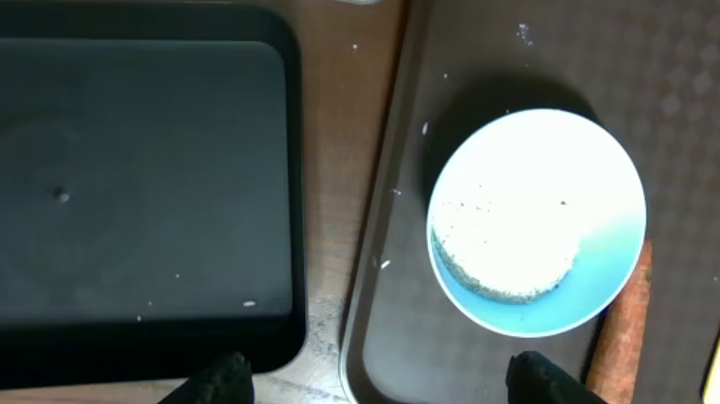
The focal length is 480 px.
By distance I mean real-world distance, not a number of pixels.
* **Distance (point (475, 232), point (319, 317)):** 106 mm.
* **lens-to-point (549, 301) distance:** 275 mm.
* **point (86, 221) observed depth:** 271 mm.
* **true distance point (472, 199) to point (341, 64):** 109 mm.
* **point (31, 158) depth from viewpoint:** 265 mm.
